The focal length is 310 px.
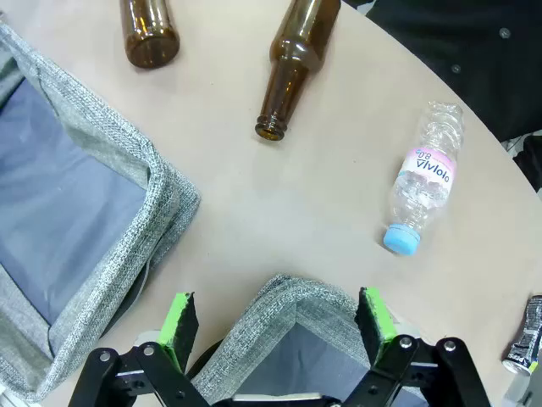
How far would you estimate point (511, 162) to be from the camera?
33.8cm

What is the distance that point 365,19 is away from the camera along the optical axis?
13.08 inches

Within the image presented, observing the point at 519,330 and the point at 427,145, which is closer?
the point at 427,145

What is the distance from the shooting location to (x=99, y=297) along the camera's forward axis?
150 millimetres

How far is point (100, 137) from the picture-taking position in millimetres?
172

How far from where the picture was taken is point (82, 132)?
0.600ft

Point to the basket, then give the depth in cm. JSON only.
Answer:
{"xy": [292, 297], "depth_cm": 17.9}

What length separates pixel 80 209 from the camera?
24.4 cm

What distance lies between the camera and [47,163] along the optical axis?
242 millimetres

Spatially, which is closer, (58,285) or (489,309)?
(58,285)

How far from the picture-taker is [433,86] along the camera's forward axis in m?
0.331

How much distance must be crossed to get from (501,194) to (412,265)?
0.606 feet

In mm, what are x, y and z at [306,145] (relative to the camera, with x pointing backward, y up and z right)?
(-290, 63, 35)

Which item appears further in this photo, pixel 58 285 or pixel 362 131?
pixel 362 131

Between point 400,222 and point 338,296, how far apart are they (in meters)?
0.118

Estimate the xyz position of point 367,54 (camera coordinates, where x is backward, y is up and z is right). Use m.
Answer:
(-0.321, 0.188, 0.116)

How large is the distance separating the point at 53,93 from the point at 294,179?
0.218 m

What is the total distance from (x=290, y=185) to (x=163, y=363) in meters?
0.214
